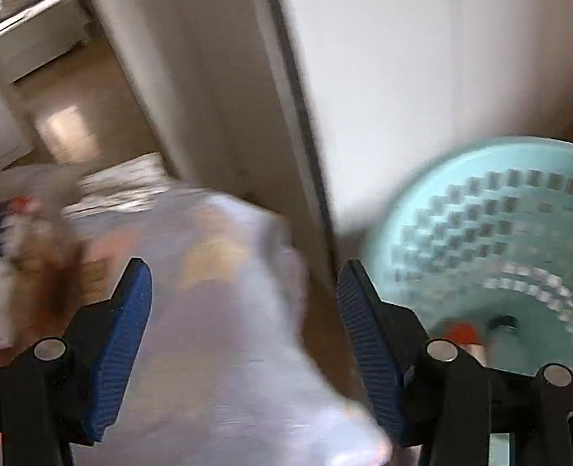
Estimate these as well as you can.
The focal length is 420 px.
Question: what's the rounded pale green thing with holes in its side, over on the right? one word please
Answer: basket

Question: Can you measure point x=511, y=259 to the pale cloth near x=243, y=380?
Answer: approximately 0.323 meters

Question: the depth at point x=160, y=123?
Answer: approximately 1.130 meters

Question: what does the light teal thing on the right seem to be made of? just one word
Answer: plastic

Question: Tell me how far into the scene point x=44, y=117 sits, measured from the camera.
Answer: approximately 2.403 meters

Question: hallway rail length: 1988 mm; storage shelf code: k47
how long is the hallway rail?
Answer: the hallway rail is 1988 mm long.

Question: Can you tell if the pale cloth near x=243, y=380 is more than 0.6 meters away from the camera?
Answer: no

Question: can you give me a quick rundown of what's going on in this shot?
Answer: it's a blurry close view with dark gripper fingers along the bottom edge. a pale green basket with a few items in it sits on the right, and a greyish surface with orange patches fills much of the left and middle. there's a plain whitish panel behind them.

